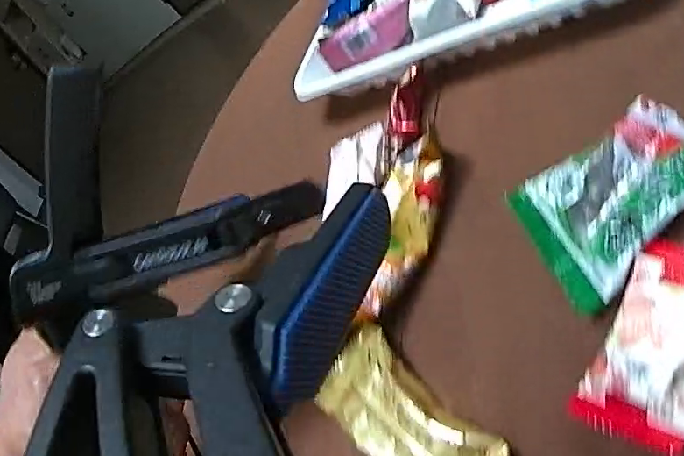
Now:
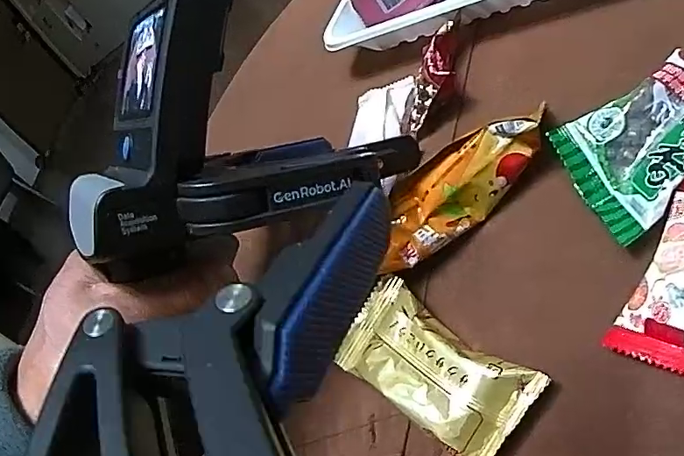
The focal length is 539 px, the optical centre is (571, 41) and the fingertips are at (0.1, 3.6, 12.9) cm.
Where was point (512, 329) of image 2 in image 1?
[480, 391]
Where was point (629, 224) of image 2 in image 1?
[589, 292]
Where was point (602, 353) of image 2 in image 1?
[565, 420]
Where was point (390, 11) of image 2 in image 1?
[356, 57]
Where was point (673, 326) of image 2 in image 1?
[631, 402]
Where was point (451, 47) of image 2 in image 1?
[418, 92]
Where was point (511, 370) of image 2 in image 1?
[475, 435]
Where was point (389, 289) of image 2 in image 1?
[366, 337]
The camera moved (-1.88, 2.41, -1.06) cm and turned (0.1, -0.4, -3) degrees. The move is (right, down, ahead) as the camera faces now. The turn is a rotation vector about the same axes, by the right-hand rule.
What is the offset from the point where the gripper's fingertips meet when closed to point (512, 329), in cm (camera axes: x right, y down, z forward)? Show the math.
Same point in image 1: (480, 391)
Lens distortion: too large to triangulate
Depth ≈ 19.3 cm
Right of the camera ≈ -2.4 cm
Down from the camera ≈ 11.5 cm
Offset = (right, down, depth) - fingertips = (-2.4, 11.5, 19.3) - (0.1, 3.6, 12.9) = (-2.5, 7.9, 6.4) cm
Would closing now pinch that exact spot? no
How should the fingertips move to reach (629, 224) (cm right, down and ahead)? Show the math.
Same point in image 1: (589, 292)
Lens distortion: too large to triangulate
Depth ≈ 19.5 cm
Right of the camera ≈ 2.2 cm
Down from the camera ≈ 6.9 cm
Offset = (right, down, depth) - fingertips = (2.2, 6.9, 19.5) - (0.1, 3.6, 12.9) = (2.1, 3.3, 6.6) cm
Would closing now pinch that exact spot? no
